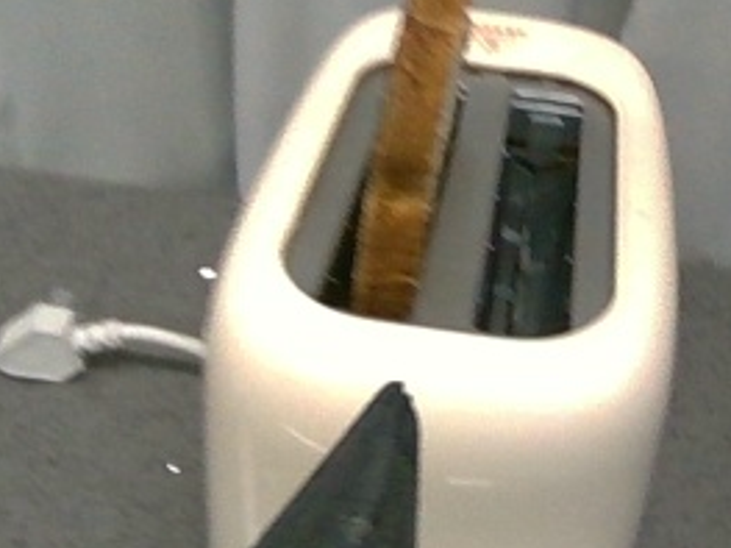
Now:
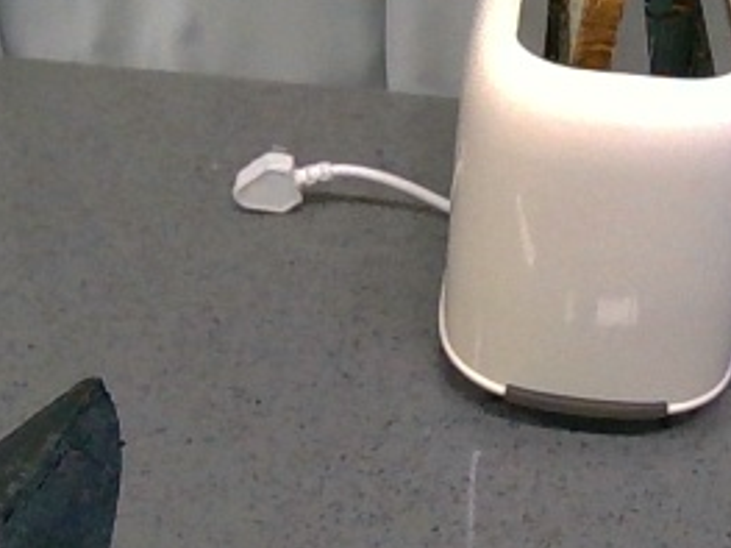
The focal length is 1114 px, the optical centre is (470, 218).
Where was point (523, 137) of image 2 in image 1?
[284, 410]
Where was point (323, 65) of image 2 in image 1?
[161, 161]
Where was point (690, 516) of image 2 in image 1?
out of view
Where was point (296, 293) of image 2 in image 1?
[43, 513]
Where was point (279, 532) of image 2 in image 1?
out of view
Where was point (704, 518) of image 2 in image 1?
out of view
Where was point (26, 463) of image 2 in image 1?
on the gripper
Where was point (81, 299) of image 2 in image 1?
out of view
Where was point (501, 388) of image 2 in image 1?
out of view
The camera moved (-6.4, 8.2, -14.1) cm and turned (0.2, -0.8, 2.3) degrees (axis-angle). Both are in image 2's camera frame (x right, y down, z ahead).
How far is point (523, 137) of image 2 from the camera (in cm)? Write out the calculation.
Match in image 1: (284, 410)
Lens distortion: small
Corrected for the turn = (284, 410) rotated by (-0.2, 0.8, -2.3) degrees = (308, 421)
Disparity in y = 421 - 137 = 284 px
Pixels from centre = 421 - 218 = 203 px
Depth = (focal length * move down - pixels from centre * move ahead) / disparity = (1114 * 8.2 - 203 * (-14.1)) / 284 = (9134.8 - (-2862.3)) / 284 = 11997.1 / 284 = 42.2 cm
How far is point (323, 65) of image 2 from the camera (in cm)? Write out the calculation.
Match in image 1: (161, 161)
Lens distortion: small
Corrected for the turn = (161, 161) rotated by (-0.2, 0.8, -2.3) degrees = (176, 177)
Disparity in x = 176 - 323 = -147 px
Pixels from centre = 176 - 470 = -294 px
Depth = (focal length * move right - pixels from centre * move ahead) / disparity = (1114 * (-6.4) - (-294) * (-14.1)) / (-147) = (-7129.6 - 4145.4) / (-147) = -11275 / (-147) = 76.7 cm
